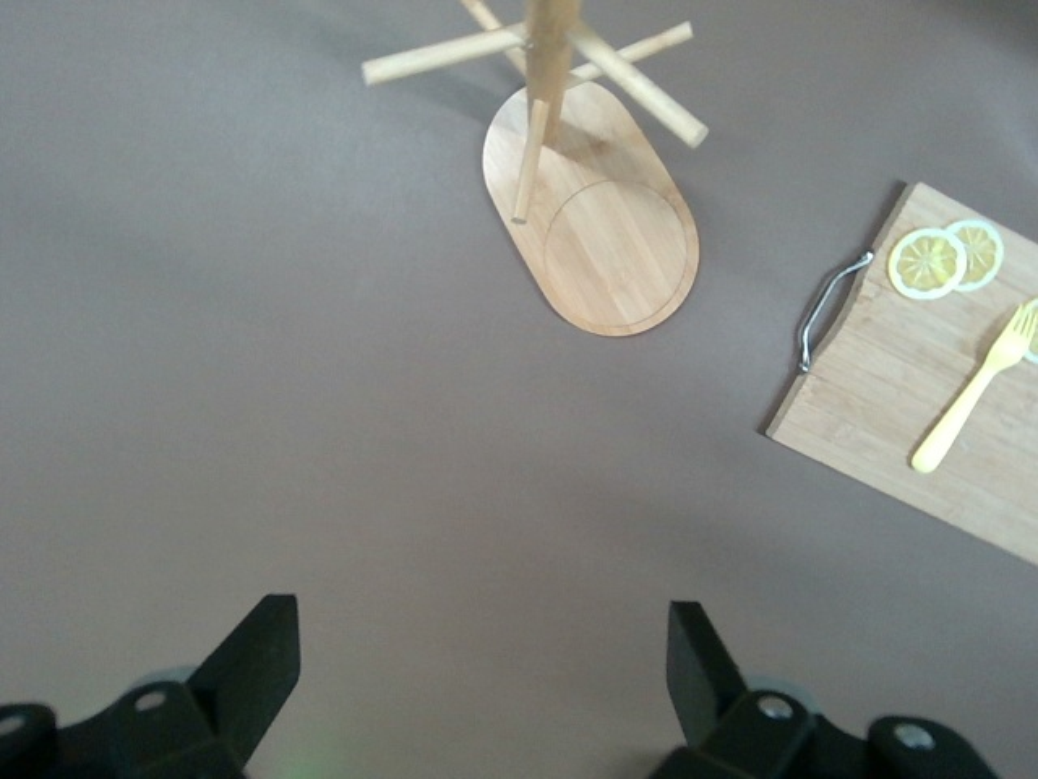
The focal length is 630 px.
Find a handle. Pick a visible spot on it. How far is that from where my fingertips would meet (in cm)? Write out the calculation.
Where the fingertips would meet: at (484, 634), depth ≈ 16.4 cm
Handle: at (943, 437), depth ≈ 54.3 cm
Forward = object depth - fingertip depth = 54.3 - 16.4 = 37.9 cm
Right of the fingertips ≈ 37.5 cm
Down from the fingertips ≈ -2.7 cm
Straight-line distance = √(forward² + right² + down²) = √(37.9² + 37.5² + (-2.7)²) = 53.4 cm
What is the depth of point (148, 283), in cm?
54.8
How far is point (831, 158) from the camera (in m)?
0.522
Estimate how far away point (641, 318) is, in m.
0.540
